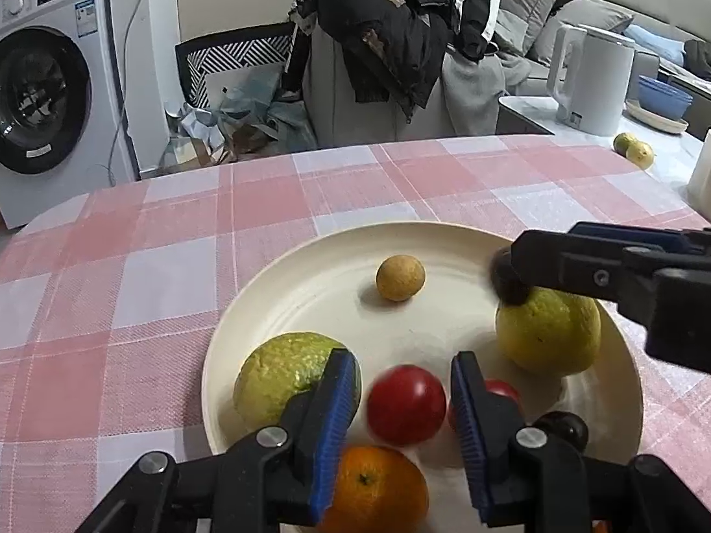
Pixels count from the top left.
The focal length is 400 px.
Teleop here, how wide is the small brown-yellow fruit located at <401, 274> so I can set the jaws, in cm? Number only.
2.6
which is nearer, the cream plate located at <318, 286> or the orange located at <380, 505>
orange
